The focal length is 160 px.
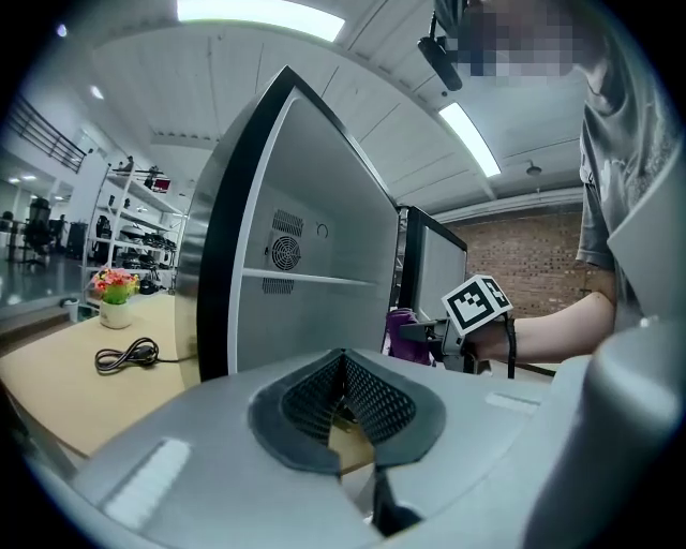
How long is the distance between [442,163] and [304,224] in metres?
2.583

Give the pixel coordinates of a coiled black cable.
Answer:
(127, 352)

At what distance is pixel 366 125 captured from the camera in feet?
5.062

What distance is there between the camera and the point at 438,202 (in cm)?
294.2

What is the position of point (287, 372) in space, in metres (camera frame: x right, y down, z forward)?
(-0.028, 0.052, 0.074)

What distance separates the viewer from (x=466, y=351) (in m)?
0.192

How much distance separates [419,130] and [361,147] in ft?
2.663

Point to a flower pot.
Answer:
(113, 299)

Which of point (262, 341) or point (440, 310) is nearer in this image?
point (262, 341)

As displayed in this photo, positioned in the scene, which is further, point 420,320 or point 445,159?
point 445,159

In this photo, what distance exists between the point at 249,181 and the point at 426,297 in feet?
1.513

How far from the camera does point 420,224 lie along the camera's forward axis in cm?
39.6

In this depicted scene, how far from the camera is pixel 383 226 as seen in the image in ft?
1.404

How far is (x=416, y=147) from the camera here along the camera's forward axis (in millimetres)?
1722

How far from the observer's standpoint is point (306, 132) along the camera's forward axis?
0.171m

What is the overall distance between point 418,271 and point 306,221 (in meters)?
0.325

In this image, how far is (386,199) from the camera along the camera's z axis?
0.344 meters

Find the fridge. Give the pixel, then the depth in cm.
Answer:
(311, 267), 44.6 cm

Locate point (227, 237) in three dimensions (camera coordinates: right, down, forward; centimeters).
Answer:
(-7.8, -2.4, 9.6)
